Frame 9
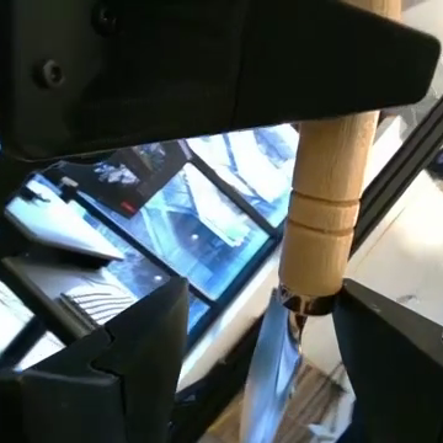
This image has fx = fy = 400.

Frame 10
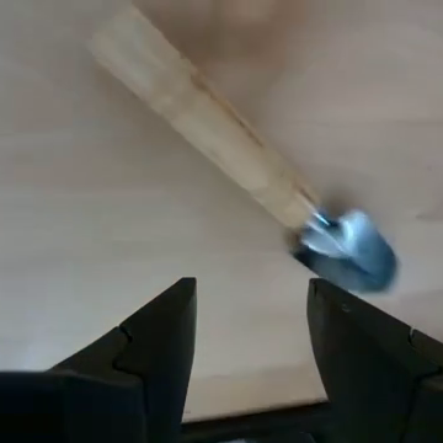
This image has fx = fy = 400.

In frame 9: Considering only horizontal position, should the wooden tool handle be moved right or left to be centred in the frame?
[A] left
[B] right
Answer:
A
